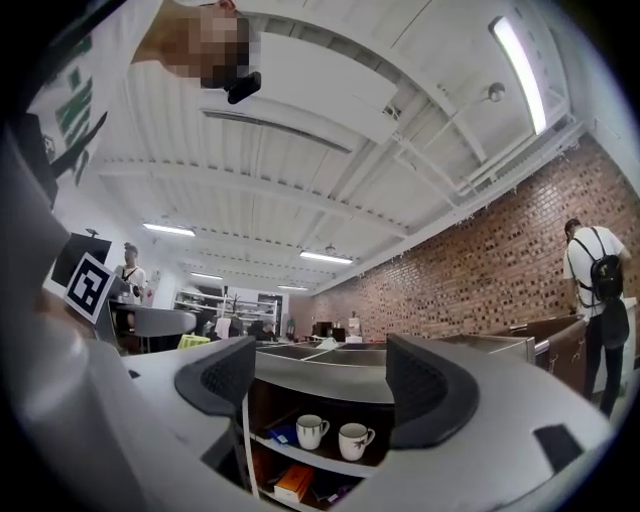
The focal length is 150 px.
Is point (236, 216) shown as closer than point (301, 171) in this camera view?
No

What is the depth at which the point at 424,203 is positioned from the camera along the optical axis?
7.036 ft

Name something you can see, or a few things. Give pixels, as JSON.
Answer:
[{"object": "shelf", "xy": [321, 460]}]

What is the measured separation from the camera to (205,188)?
192.7 centimetres

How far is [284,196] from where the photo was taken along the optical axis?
1923mm

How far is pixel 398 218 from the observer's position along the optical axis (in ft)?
8.466

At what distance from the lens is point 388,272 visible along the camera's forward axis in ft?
10.274

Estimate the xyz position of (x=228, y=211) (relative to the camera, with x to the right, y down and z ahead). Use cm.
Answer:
(-161.7, -79.1, 240.0)

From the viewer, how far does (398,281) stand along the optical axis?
2.827 meters

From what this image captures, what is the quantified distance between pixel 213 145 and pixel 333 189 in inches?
65.59

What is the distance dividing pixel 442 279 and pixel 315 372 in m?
2.564

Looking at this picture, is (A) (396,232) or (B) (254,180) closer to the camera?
(B) (254,180)

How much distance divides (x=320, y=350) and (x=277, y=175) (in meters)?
2.013

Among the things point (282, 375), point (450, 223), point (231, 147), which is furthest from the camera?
point (450, 223)

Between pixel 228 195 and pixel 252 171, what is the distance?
661mm

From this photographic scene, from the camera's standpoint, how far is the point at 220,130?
1.208m

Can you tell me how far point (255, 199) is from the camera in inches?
86.51

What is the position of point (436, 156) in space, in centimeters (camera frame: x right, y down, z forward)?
(145.2, -124.1, 141.3)
